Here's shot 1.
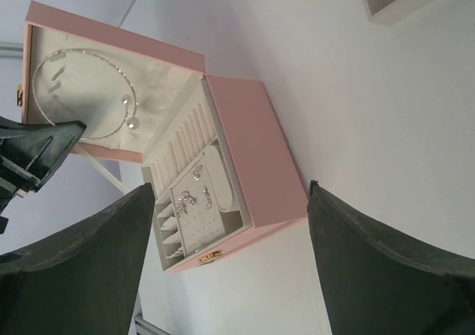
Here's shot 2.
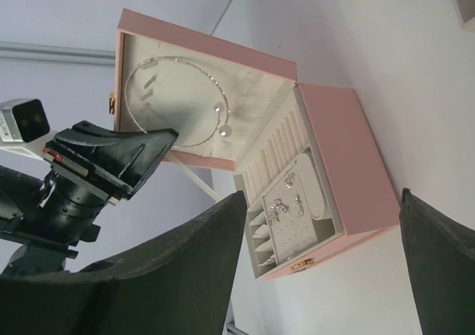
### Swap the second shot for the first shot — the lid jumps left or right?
left

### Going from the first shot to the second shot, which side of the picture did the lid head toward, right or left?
right

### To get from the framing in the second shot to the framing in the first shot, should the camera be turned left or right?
right

